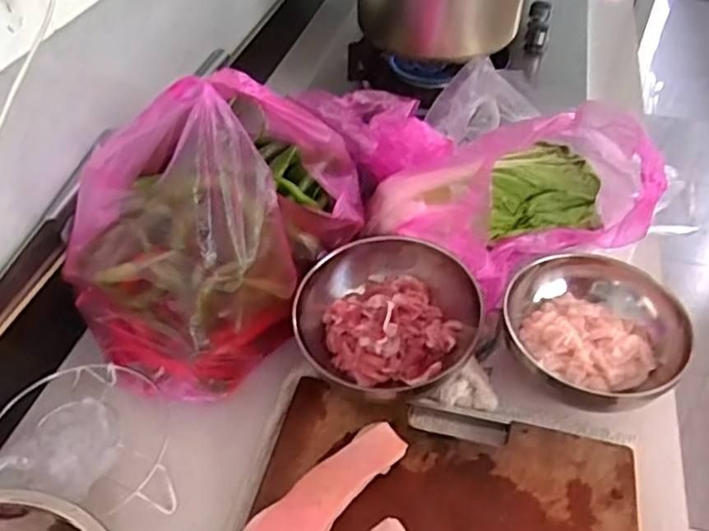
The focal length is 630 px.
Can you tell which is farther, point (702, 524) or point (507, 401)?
point (702, 524)

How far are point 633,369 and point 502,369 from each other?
0.392 feet

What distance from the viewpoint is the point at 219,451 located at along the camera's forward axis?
0.56m

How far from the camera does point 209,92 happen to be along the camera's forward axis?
0.49 metres

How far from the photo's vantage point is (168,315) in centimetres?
54.0

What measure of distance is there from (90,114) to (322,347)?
1.096 feet

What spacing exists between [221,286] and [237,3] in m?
0.64

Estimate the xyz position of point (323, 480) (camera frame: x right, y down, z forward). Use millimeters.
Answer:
(-25, 171, 502)

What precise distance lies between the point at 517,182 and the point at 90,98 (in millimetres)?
445

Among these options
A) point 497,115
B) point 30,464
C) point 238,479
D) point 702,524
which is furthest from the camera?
point 702,524

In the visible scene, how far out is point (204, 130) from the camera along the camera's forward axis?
48.6 cm

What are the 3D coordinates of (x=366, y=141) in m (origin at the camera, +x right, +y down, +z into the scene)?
(0.013, -0.139, 0.708)

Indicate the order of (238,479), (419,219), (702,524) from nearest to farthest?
(238,479) → (419,219) → (702,524)

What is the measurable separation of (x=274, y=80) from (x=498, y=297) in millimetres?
851

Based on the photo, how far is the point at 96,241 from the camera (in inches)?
21.32

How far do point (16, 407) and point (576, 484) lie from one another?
1.581ft

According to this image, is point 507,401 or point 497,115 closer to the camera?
point 507,401

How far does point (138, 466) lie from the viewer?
509 mm

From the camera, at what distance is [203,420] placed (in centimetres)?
57.0

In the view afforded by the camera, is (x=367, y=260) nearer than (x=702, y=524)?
Yes

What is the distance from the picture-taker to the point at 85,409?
0.54m

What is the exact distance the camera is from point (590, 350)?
58.5cm

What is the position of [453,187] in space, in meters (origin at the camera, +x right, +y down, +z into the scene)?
(0.098, -0.078, 0.626)
